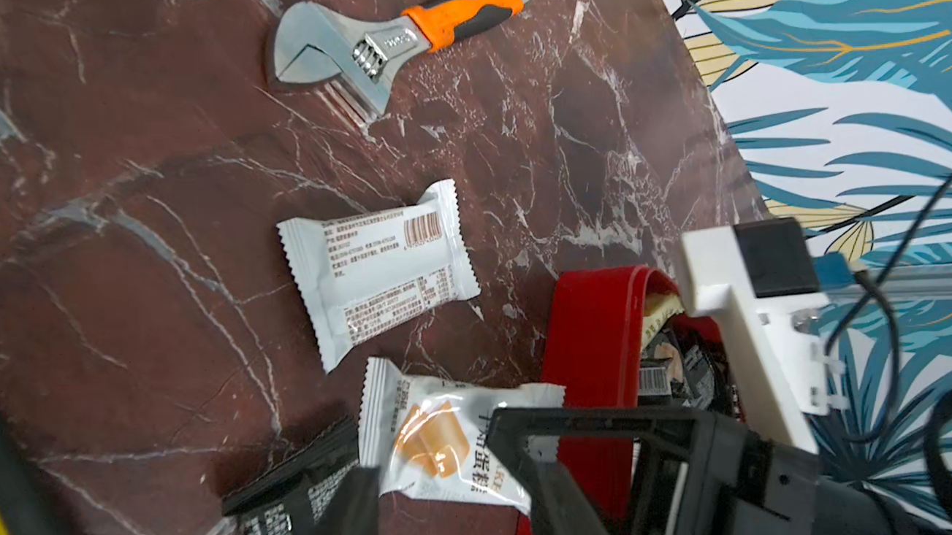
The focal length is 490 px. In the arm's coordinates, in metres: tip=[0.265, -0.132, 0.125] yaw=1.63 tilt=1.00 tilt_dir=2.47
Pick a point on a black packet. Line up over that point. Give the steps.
Black packet: at (277, 507)
Going straight down, the gripper lands at: (217, 408)
Offset right in the picture ≈ 0.016 m
Offset up in the picture ≈ -0.030 m
Picture right, in the arm's axes = (cos(yaw), sin(yaw)) = (cos(1.63), sin(1.63)) = (-0.059, 0.998)
Picture up, in the arm's axes = (-sin(yaw), cos(yaw)) = (-0.998, -0.059)
Move = offset right × picture right + offset up × picture up = 0.016 × (-0.059, 0.998) + (-0.030) × (-0.998, -0.059) = (0.029, 0.018) m
New position = tip + move = (0.265, -0.132) + (0.029, 0.018) = (0.294, -0.114) m
Distance to move = √(0.029² + 0.018²) = 0.034 m
Lined up already (within 0.02 m)? 0.034 ≥ 0.02, so no
